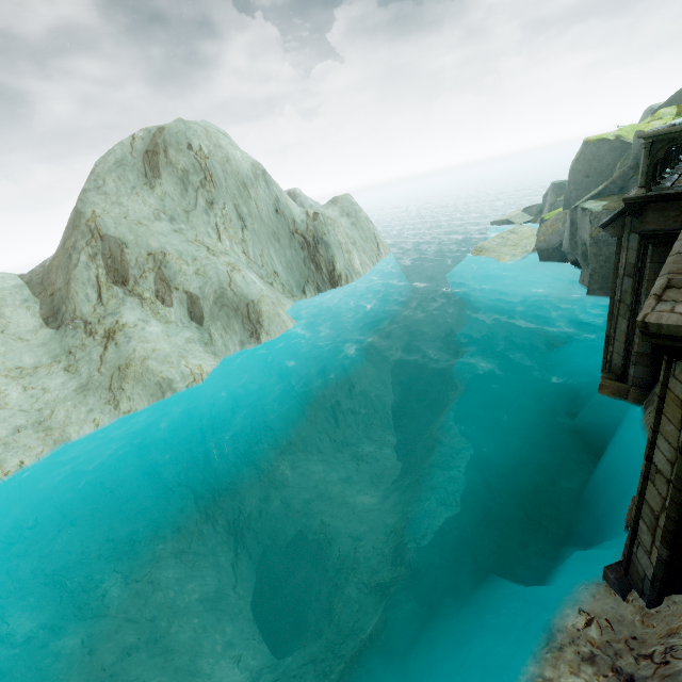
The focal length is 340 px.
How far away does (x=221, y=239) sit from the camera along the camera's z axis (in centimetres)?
2266

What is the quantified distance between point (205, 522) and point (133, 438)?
4.95 metres

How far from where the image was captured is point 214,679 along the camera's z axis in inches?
462

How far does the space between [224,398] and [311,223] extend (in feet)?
52.2

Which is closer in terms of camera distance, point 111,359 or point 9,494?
point 9,494

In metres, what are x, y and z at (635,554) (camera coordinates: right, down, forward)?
(4.71, 3.41, 5.45)

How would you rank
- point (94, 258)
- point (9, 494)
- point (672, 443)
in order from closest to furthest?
point (672, 443), point (9, 494), point (94, 258)

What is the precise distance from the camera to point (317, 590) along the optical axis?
527 inches

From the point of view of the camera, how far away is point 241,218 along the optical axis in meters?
24.1

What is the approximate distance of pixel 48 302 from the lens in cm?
1889

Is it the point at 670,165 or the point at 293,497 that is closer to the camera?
the point at 670,165

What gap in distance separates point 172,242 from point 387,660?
21.5 metres

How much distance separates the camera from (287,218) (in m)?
26.0

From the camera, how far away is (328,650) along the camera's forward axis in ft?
36.5

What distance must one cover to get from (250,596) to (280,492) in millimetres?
4135

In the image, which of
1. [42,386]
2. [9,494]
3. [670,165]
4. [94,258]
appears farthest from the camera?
[94,258]

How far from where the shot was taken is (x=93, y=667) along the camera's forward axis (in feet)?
34.9

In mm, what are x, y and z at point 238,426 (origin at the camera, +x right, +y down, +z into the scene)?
(-5150, 4296, 17078)

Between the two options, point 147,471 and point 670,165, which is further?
point 147,471

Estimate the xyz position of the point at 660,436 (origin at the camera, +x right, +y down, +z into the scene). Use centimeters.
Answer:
(417, 125, 445)

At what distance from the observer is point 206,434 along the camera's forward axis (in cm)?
1642

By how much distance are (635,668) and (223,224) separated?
25.2 metres

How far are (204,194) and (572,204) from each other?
25552 mm
